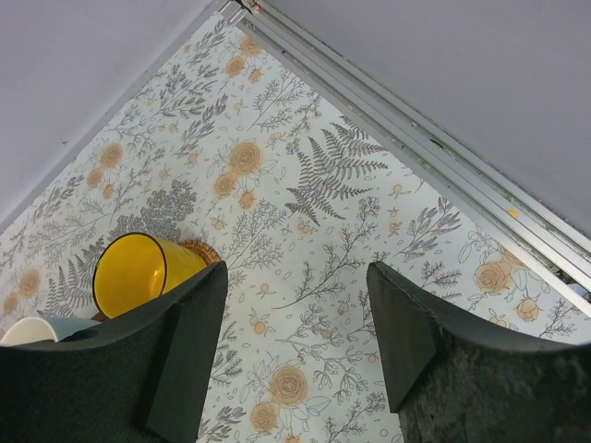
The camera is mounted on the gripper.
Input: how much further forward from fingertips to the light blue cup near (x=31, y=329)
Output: 2.6 inches
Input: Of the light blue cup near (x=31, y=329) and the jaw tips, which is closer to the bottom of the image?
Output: The light blue cup near (x=31, y=329)
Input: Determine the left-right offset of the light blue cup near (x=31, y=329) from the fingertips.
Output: Left 10.4 inches
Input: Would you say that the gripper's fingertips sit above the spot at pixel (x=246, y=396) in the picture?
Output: Yes
